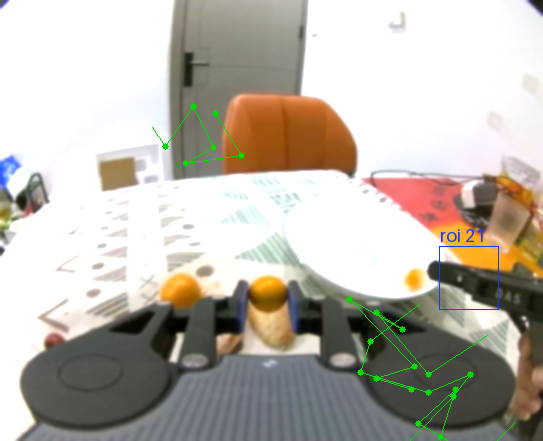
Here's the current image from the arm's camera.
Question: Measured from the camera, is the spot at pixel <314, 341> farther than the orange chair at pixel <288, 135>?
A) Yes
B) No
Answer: B

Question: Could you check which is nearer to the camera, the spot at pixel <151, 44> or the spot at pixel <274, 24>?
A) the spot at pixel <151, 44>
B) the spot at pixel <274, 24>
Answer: A

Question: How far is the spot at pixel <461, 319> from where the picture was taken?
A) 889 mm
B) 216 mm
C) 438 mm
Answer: B

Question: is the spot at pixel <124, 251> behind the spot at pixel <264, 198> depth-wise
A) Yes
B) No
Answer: B

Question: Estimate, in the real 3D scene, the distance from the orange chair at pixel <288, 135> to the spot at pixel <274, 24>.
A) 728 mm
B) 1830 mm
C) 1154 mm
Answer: C

